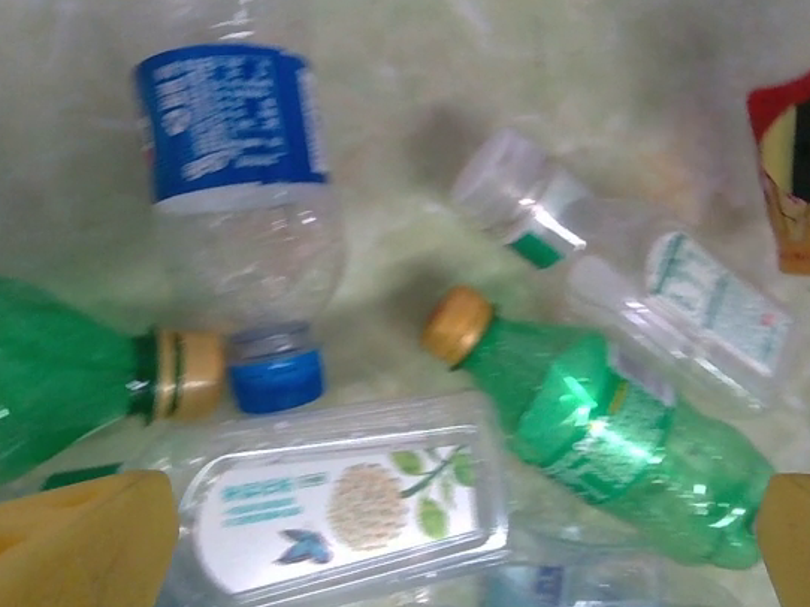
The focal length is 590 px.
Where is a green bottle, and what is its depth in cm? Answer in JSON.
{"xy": [673, 470], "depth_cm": 22.0}
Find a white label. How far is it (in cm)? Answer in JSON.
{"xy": [277, 522], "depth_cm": 15.9}
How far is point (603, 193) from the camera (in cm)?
30.0
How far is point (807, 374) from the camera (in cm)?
34.5
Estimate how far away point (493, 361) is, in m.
0.225
